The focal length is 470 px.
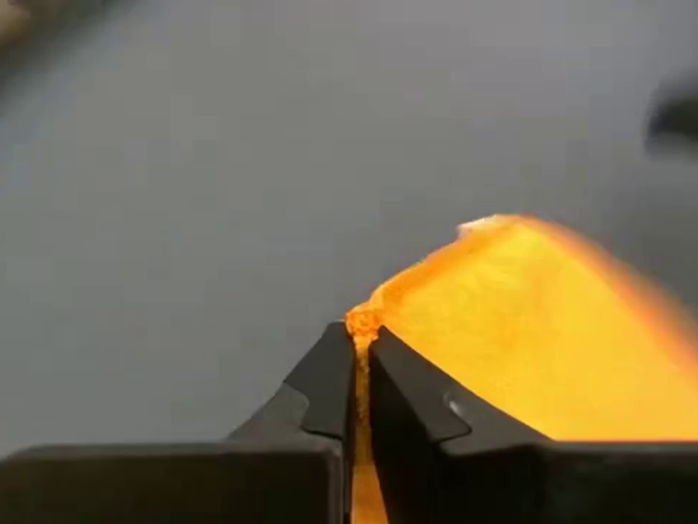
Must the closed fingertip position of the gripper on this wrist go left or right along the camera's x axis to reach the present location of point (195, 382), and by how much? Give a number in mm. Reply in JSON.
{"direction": "left", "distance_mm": 60}

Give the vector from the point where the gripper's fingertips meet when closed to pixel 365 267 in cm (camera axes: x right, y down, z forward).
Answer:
(0.5, -1.8, 9.6)

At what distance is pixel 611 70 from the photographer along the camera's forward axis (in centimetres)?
29.1

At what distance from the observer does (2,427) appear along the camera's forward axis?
159 mm

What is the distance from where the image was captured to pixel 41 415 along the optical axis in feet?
0.53

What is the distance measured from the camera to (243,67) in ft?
0.91

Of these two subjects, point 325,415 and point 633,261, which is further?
point 633,261

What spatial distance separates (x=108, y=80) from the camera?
0.26 m

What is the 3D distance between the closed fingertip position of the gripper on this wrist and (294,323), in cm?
8.3

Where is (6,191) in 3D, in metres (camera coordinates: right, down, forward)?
(-0.167, -0.035, 0.217)

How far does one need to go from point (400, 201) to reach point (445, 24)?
15.4 cm

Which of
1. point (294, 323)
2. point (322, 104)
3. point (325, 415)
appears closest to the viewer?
point (325, 415)

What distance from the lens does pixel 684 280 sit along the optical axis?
216mm

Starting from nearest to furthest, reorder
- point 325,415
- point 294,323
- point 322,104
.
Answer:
point 325,415, point 294,323, point 322,104

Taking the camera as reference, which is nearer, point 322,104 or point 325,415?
point 325,415

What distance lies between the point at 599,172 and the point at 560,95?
0.193 ft

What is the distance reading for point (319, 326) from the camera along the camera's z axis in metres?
0.19

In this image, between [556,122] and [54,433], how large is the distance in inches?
10.89

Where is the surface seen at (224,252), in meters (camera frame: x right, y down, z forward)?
(-0.055, -0.004, 0.205)

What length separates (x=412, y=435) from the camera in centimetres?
6.7

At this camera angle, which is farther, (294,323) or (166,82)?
(166,82)

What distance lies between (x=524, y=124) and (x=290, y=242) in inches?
5.75

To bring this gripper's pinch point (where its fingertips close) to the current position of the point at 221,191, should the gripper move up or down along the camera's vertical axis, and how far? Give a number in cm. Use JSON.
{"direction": "up", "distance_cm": 5.4}

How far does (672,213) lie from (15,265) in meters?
0.30

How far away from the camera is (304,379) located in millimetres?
77

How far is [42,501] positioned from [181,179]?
8.23 inches

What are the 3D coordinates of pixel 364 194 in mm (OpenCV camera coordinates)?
(7, -32, 228)
